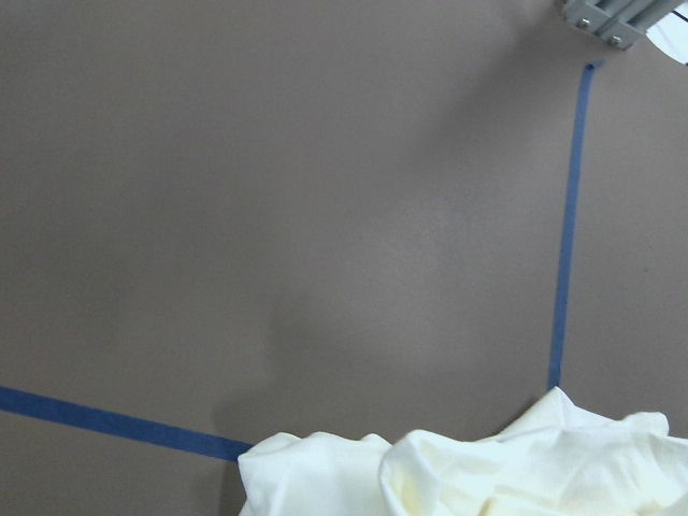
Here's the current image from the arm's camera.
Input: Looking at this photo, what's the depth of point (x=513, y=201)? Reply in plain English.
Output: 34.7 centimeters or so.
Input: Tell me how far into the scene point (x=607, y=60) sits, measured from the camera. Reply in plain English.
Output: Estimated at 41.6 centimeters.
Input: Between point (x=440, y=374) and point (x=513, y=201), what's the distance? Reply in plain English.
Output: Roughly 13.4 centimeters in a straight line.
